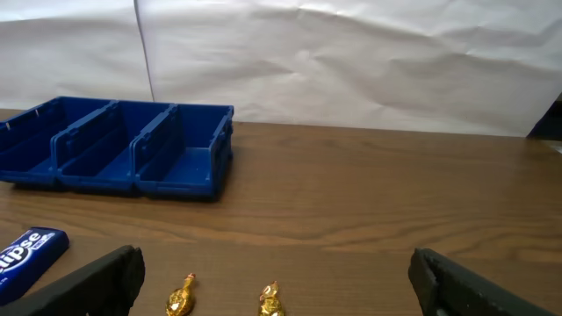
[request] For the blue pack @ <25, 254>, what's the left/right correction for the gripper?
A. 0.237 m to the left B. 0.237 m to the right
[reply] A
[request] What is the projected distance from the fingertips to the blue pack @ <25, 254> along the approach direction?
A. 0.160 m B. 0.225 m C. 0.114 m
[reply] C
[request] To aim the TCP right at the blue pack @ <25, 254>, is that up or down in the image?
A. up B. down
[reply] B
